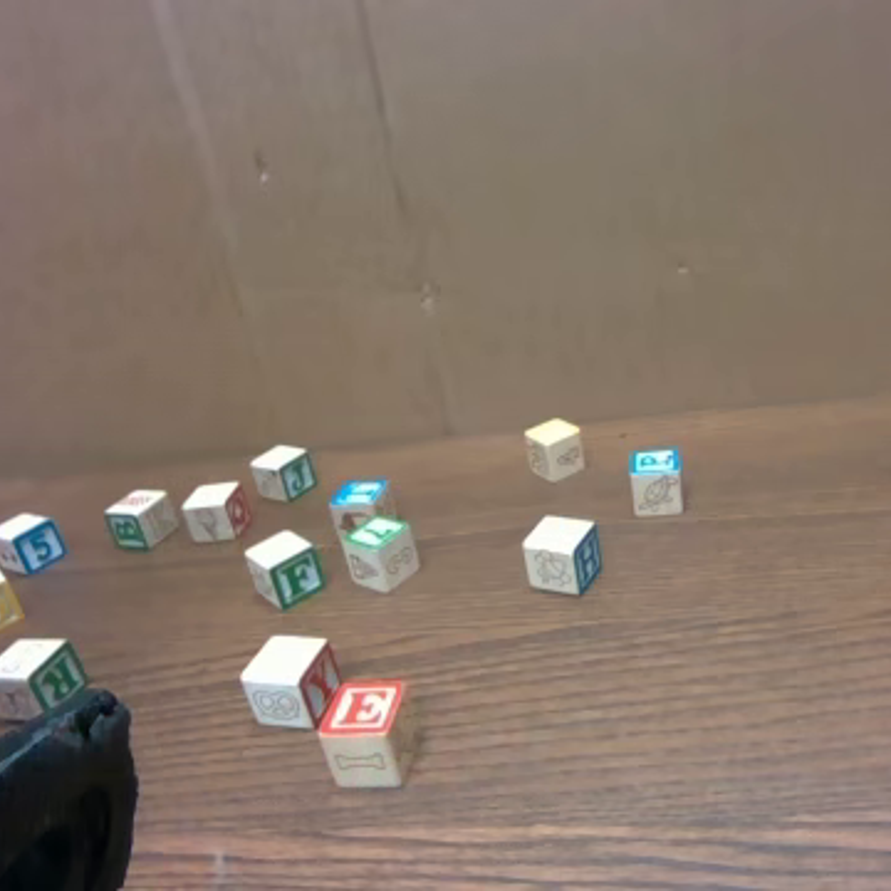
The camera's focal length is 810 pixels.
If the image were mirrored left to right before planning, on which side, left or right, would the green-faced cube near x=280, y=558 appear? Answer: right
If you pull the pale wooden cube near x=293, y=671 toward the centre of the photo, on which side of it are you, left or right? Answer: right
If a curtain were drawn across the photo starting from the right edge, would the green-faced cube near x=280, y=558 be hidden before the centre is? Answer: no
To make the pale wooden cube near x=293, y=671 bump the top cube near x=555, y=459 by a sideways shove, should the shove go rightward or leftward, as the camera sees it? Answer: rightward
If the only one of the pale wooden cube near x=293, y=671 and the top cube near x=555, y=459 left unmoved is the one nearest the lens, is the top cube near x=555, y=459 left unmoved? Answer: no
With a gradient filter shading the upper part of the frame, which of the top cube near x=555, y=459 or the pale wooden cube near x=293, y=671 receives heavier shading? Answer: the top cube
